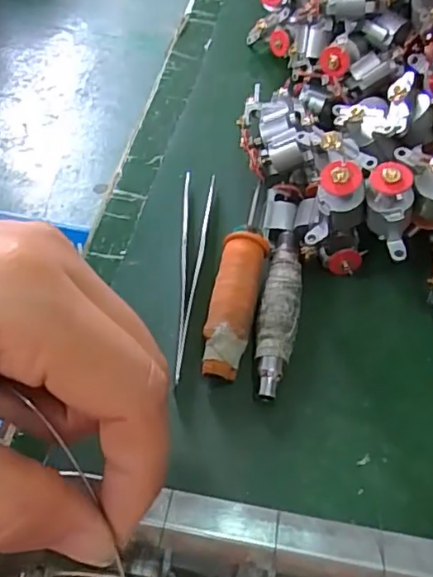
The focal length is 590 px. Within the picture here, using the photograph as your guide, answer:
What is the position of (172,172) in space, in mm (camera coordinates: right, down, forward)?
(-22, -58, 290)

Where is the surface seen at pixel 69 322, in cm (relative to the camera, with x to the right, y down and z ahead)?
(-3.1, 0.7, 12.3)

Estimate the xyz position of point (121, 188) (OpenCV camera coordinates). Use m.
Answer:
(-0.046, -0.049, 0.282)

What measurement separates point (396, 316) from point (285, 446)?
0.08 metres

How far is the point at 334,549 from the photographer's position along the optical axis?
0.591 feet

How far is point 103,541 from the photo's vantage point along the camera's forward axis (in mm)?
140

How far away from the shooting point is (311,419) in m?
0.22

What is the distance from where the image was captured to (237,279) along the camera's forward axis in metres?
0.23

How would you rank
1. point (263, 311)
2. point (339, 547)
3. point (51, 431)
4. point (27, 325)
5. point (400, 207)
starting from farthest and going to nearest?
1. point (263, 311)
2. point (400, 207)
3. point (339, 547)
4. point (51, 431)
5. point (27, 325)

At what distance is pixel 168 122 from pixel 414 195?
0.15 m

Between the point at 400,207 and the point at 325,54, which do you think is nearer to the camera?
the point at 400,207

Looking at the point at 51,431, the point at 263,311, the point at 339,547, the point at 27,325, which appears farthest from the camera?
the point at 263,311

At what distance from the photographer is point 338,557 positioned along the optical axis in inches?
7.05

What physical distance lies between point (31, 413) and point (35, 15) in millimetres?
1869

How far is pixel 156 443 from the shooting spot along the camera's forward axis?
5.35 inches

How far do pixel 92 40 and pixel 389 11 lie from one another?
159.9 centimetres

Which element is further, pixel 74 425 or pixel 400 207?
pixel 400 207

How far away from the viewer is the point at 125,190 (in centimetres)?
28.0

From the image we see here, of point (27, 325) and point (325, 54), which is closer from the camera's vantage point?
point (27, 325)

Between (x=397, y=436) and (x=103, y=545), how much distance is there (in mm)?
124

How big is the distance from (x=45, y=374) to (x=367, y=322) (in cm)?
16.0

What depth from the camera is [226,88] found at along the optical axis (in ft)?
1.10

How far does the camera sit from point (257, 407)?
223 millimetres
